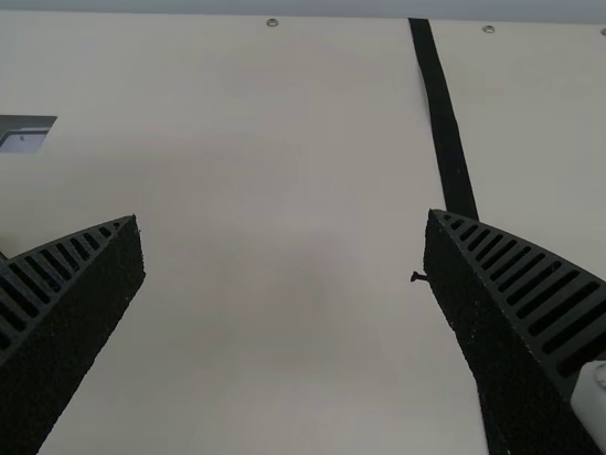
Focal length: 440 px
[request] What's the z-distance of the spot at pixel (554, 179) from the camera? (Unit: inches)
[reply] 14.3 inches or so.
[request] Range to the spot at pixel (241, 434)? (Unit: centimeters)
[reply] About 24.8 centimeters from the camera.
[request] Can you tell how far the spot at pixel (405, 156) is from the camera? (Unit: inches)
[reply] Close to 14.9 inches.
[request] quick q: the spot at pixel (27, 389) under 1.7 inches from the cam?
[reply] no
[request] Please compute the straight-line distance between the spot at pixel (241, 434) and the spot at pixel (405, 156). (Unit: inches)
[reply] Looks like 10.1 inches.
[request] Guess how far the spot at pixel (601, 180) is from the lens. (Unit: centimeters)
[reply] Roughly 36.2 centimeters from the viewpoint.
